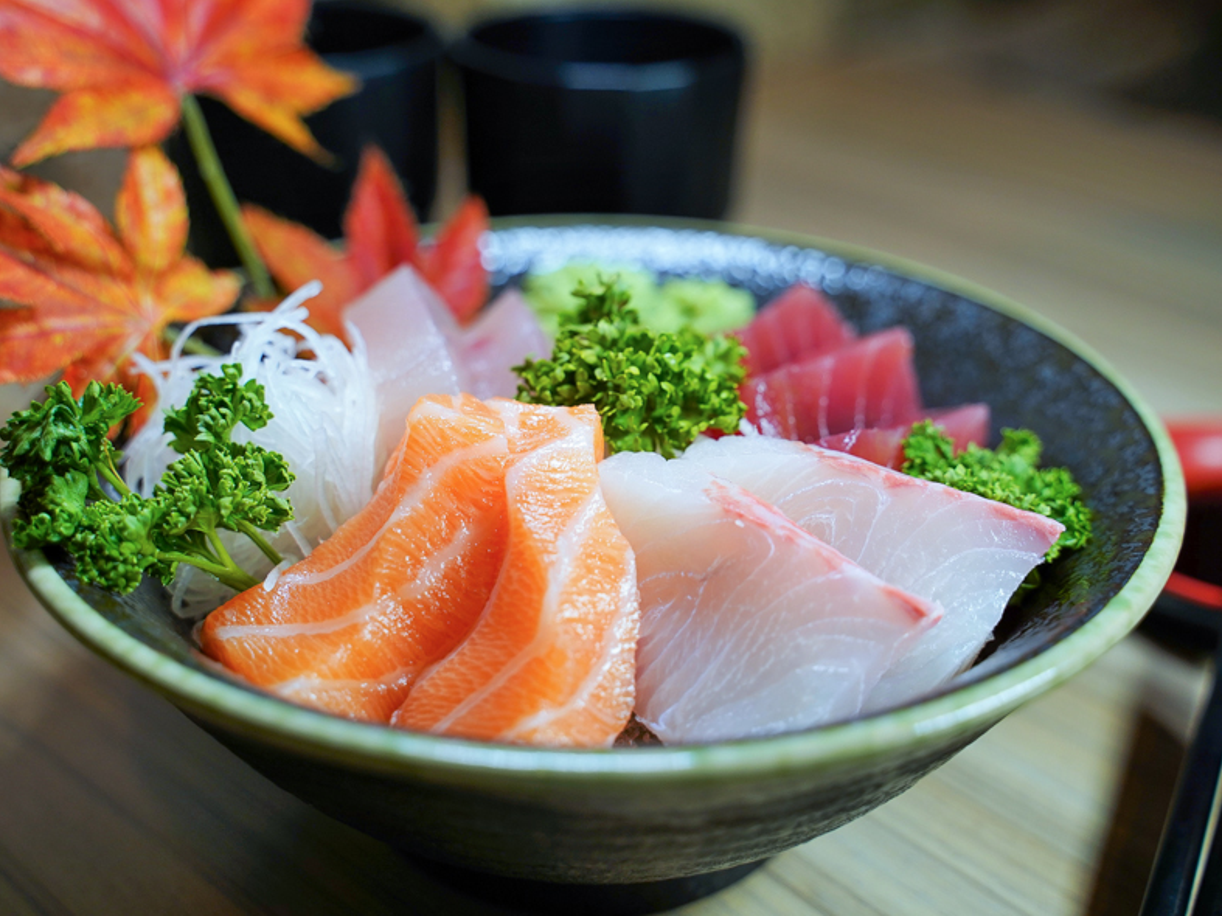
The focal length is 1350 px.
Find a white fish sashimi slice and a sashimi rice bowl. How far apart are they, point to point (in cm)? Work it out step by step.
White fish sashimi slice: pixel (898, 541), depth: about 21.6 cm
Sashimi rice bowl: pixel (626, 545), depth: about 20.7 cm
Gap across the image: about 4.3 cm
Depth gap = 21.6 - 20.7 = 0.9 cm
Straight-line distance = sqrt(gap across the image^2 + depth gap^2) = sqrt(4.3^2 + 0.9^2) = 4.4 cm
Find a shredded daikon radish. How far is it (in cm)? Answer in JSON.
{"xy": [295, 429], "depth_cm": 23.8}
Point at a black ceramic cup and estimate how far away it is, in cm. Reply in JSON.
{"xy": [603, 114], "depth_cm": 36.8}
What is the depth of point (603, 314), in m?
0.253
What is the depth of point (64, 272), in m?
0.243
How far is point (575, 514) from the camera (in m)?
0.206
